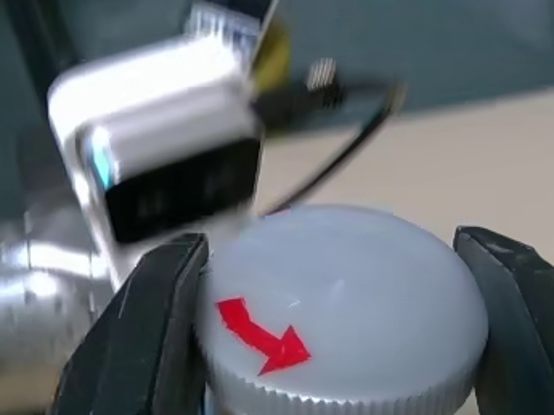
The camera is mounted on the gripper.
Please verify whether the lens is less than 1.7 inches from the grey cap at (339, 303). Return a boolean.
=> false
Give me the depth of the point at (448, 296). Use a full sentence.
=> From where the picture was taken, the point at (448, 296) is about 103 millimeters away.
